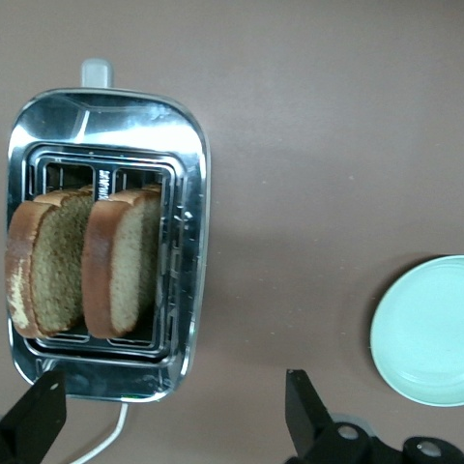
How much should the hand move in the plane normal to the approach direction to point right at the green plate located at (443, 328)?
right 12.6 inches, down 3.2 inches

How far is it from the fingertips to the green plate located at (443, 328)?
about 17.7 inches

